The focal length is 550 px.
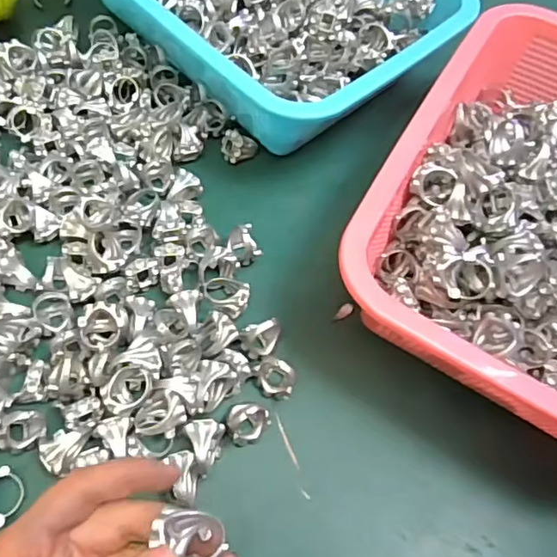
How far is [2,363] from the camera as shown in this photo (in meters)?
0.266

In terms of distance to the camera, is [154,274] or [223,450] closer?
[223,450]

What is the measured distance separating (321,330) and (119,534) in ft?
0.531

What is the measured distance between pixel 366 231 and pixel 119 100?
0.208 metres

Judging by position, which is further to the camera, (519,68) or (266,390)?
(519,68)

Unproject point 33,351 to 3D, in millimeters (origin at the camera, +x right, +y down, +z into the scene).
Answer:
(-134, 39, 283)

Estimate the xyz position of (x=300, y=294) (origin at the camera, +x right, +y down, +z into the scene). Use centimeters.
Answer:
(1.1, 0.9, 33.9)

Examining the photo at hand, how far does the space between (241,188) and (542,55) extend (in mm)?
227

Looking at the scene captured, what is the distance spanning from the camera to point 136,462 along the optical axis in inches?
8.04

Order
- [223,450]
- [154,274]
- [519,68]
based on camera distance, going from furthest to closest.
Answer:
[519,68], [154,274], [223,450]

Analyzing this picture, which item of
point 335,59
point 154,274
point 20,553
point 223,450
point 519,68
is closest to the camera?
point 20,553

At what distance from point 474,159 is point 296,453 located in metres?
0.182

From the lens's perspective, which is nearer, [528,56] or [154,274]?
[154,274]

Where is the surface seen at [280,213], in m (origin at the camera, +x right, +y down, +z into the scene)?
(-0.001, -0.044, 0.362)

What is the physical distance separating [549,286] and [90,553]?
23.1cm

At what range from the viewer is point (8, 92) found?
35.4 cm

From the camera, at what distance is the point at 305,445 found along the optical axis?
291 millimetres

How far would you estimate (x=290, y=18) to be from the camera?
369mm

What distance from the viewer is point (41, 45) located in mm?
370

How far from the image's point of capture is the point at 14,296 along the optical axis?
0.986 ft

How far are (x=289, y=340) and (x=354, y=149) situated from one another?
0.500 ft

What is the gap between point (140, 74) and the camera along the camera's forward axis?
1.216 feet

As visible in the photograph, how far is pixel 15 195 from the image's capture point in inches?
12.33
